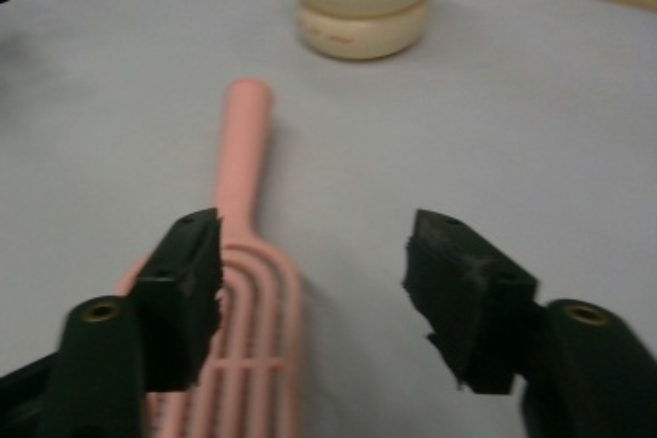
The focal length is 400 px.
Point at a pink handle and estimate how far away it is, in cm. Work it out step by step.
Pixel: (250, 95)
Opposite edges: (219, 156), (262, 161)
Span in pixels = √((262 - 219)² + (161 - 156)²) = 43 px
Actual span ≈ 2.3 cm
Depth = focal length · actual span / span in pixels = 400 · 2.3 / 43 = 21.4 cm
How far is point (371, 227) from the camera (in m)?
0.20
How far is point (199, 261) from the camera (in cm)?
7.9
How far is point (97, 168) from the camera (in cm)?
25.0
